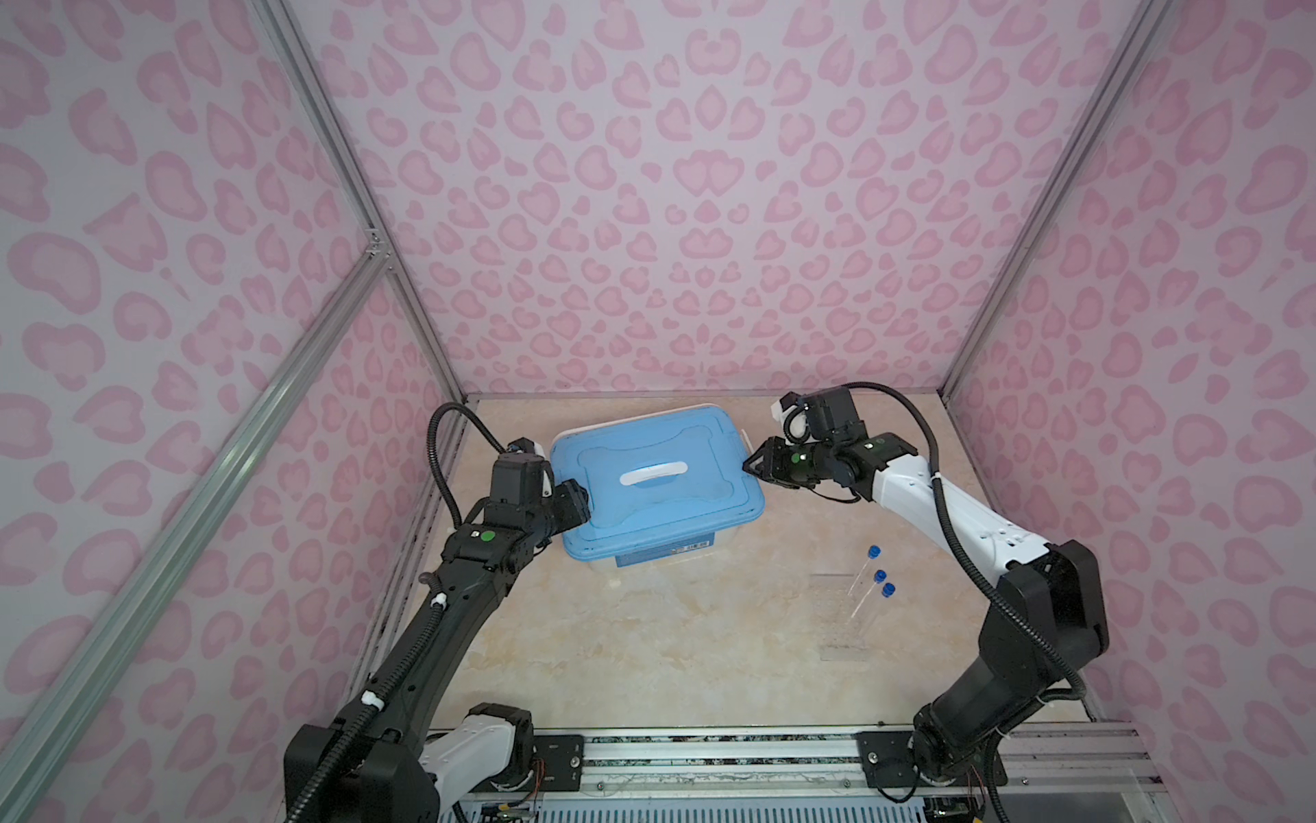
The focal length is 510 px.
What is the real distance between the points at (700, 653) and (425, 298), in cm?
87.9
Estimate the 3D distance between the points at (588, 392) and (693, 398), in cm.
26.1
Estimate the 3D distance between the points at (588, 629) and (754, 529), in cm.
36.0
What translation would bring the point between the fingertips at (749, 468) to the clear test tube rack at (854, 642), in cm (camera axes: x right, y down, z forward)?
17.4, 29.1, -0.8
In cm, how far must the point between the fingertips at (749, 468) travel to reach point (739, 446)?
6.5
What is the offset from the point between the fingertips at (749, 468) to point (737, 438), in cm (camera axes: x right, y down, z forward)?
-1.3, -5.0, 5.6
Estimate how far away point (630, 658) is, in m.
0.848
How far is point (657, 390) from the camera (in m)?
1.257
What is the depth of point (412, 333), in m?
1.082
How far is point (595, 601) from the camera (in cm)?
91.1
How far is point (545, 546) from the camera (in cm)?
70.6
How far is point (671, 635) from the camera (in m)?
0.874
